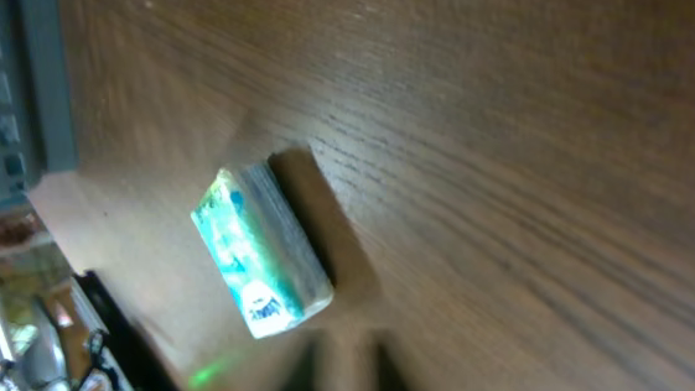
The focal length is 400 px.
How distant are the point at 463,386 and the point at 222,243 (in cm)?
12.2

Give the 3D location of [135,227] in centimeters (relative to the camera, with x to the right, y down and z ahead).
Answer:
(-18.6, 2.8, 35.0)

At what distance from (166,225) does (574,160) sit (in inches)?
11.05

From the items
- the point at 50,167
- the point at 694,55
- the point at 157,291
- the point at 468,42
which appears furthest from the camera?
the point at 50,167

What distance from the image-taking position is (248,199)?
0.592ft

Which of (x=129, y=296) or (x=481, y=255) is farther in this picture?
(x=129, y=296)

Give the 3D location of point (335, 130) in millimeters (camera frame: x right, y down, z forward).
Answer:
(-5, -27, 165)

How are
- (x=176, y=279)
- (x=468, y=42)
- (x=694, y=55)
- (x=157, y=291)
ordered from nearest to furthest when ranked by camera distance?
(x=694, y=55)
(x=468, y=42)
(x=176, y=279)
(x=157, y=291)

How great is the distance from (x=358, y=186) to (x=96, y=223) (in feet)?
1.26

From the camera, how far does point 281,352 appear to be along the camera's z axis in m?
0.23

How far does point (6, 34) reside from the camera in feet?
1.06

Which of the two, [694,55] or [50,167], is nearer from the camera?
[694,55]

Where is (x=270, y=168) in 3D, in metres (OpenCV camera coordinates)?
(-0.037, -0.013, 0.196)

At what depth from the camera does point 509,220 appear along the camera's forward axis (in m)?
0.12

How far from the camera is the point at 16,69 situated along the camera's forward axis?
33.8 cm

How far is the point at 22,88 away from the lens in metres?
0.35

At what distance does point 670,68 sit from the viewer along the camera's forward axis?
9.2cm

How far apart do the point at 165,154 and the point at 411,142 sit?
0.20 meters

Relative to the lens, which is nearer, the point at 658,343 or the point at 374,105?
the point at 658,343

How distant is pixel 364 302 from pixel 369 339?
0.060ft

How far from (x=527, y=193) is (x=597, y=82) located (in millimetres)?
35

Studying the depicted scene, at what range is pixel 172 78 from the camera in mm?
245

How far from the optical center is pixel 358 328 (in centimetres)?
18.4
